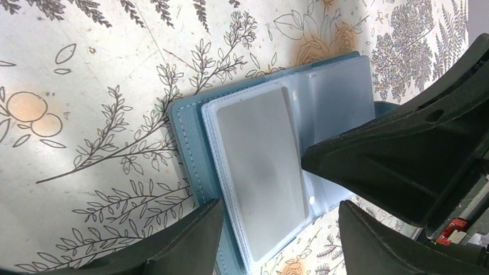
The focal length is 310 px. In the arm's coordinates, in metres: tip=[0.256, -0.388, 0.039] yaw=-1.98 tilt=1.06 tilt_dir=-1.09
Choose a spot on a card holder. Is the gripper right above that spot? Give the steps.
Card holder: at (247, 126)
Where the gripper would land: (254, 198)
Offset right in the image ~ -0.005 m
Offset up in the image ~ 0.038 m
Image right, in the arm's axes = (cos(yaw), sin(yaw)) = (cos(-1.98), sin(-1.98)) = (-0.398, -0.917)
Image up, in the arm's axes = (-sin(yaw), cos(yaw)) = (0.917, -0.398)
Move = offset right * image right + offset up * image up = -0.005 * (-0.398, -0.917) + 0.038 * (0.917, -0.398) = (0.037, -0.011) m
Goal = tip + move = (0.256, -0.388) + (0.037, -0.011) = (0.293, -0.399) m
Distance to move = sqrt(0.037**2 + (-0.011)**2) = 0.039 m
Lined up (within 0.02 m)? 0.039 >= 0.02, so no
